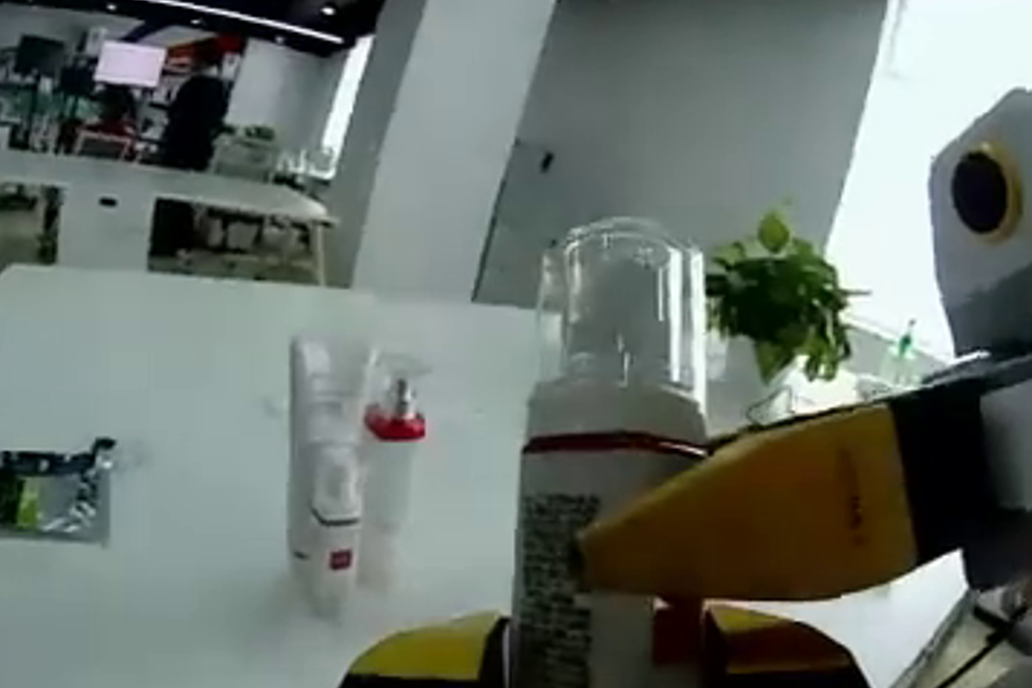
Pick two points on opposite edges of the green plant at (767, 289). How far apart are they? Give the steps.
True span ≈ 35.2 cm
Opposite edges: (726, 245), (840, 365)
Apparent span = √((840 - 726)² + (365 - 245)²) = 166 px
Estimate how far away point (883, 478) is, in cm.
7.9
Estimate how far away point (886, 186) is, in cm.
238.9
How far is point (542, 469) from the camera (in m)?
0.098
